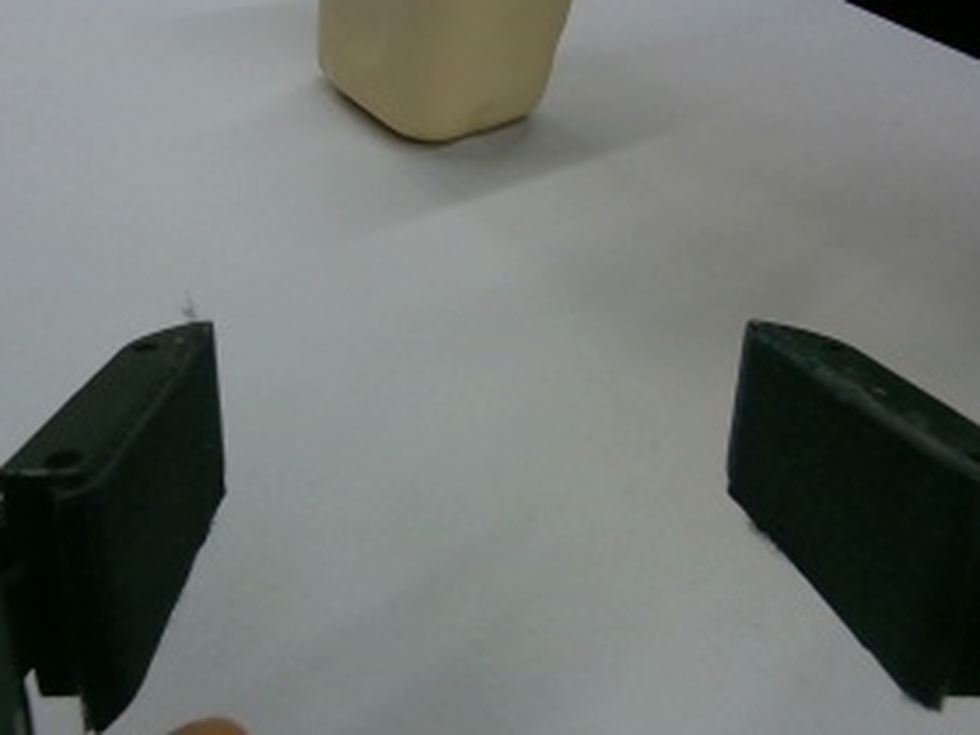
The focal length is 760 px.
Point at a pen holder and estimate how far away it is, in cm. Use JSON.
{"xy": [453, 12], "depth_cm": 26.9}
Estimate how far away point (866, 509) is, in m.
0.08
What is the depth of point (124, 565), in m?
0.07
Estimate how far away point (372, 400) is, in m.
0.21
